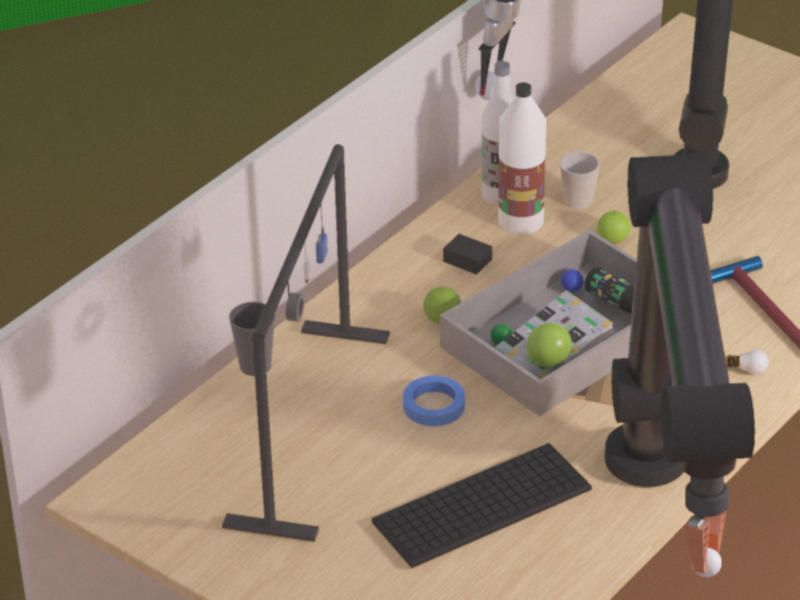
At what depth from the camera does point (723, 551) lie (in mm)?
4953

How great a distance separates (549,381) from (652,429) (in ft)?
0.796

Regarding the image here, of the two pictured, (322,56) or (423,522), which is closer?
(423,522)

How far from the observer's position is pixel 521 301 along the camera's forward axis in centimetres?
461.5

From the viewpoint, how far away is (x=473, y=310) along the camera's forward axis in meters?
4.525

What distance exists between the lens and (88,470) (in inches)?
172.06

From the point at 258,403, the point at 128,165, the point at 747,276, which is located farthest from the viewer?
the point at 128,165

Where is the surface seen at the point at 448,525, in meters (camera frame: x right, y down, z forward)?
(0.081, 0.375, 4.132)

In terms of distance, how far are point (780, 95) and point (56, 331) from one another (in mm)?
1760

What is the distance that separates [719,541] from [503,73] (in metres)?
1.324

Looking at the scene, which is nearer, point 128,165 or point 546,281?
point 546,281

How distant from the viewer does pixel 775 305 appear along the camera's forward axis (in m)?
4.566

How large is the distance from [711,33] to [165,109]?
192.8 centimetres

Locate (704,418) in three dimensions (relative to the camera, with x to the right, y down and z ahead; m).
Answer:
(0.428, 0.167, 3.495)

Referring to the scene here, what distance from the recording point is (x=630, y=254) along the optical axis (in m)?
4.734

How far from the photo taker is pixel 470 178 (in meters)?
4.936

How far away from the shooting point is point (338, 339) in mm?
4546
